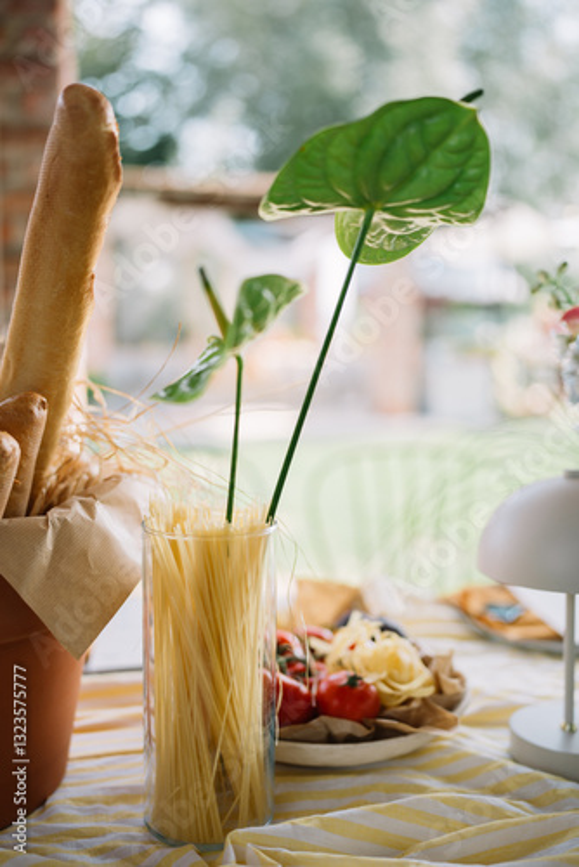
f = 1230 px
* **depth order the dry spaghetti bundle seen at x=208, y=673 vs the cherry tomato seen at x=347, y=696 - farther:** the cherry tomato
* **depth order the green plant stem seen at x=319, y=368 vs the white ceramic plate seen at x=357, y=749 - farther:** the white ceramic plate
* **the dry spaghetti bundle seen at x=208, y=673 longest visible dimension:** 26.8 centimeters
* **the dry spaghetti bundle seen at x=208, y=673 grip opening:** 9.8 centimeters
